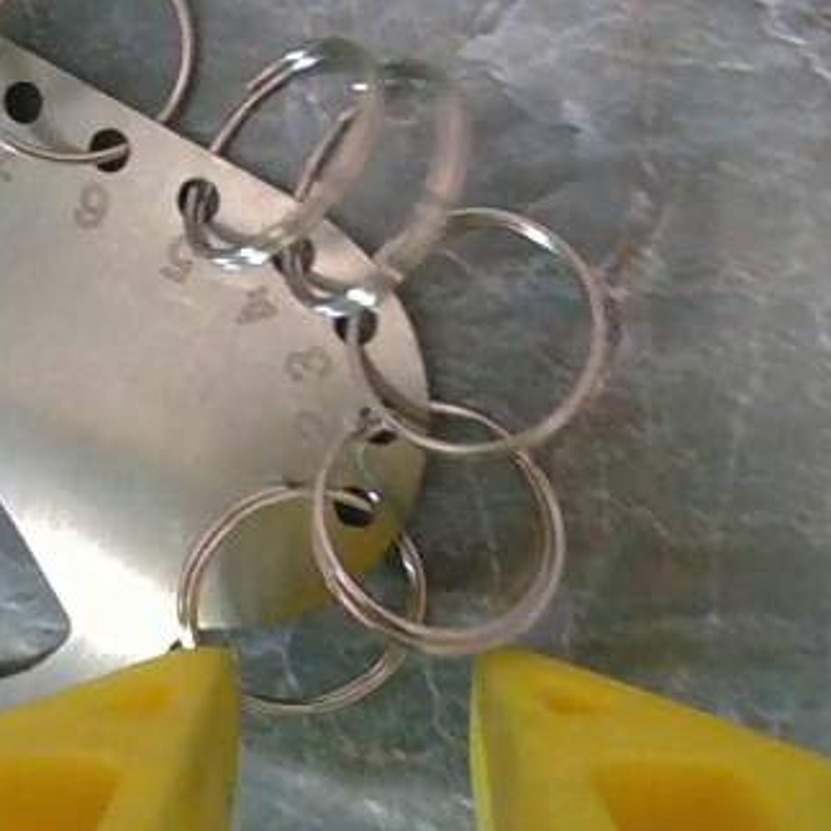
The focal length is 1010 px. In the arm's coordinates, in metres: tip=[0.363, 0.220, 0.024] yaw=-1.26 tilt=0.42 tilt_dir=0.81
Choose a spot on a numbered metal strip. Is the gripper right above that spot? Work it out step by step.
Numbered metal strip: pixel (124, 383)
Spot straight below the gripper: (370, 667)
Error right in the picture ≈ -0.025 m
Error up in the picture ≈ 0.028 m
Picture right, in the arm's axes = (cos(yaw), sin(yaw)) = (cos(-1.26), sin(-1.26)) = (0.306, -0.952)
Picture up, in the arm's axes = (-sin(yaw), cos(yaw)) = (0.952, 0.306)
Move = error right × picture right + error up × picture up = -0.025 × (0.306, -0.952) + 0.028 × (0.952, 0.306) = (0.019, 0.032) m
Target = tip + move = (0.363, 0.220) + (0.019, 0.032) = (0.382, 0.252) m
Distance to move = √(0.019² + 0.032²) = 0.037 m
Lined up (within 0.02 m)? 0.037 ≥ 0.02, so no
